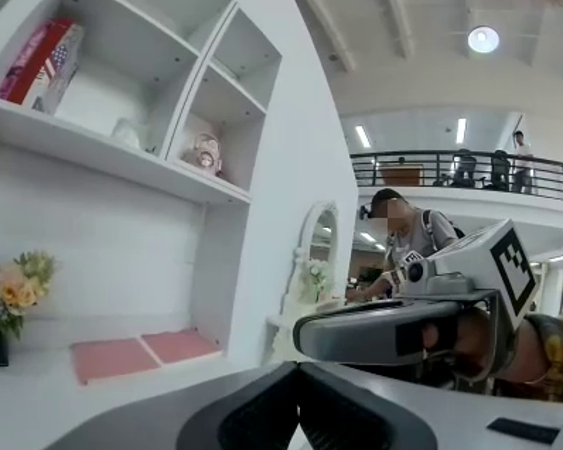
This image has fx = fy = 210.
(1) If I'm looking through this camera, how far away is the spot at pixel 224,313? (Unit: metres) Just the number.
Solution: 0.633
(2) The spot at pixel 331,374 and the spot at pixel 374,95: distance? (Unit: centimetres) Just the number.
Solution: 494.5
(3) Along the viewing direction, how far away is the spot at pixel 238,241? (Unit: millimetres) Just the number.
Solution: 659
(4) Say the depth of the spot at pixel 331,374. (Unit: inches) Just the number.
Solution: 3.1
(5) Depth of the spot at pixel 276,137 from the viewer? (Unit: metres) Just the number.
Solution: 1.119
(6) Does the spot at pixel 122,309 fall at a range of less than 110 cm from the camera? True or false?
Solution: true
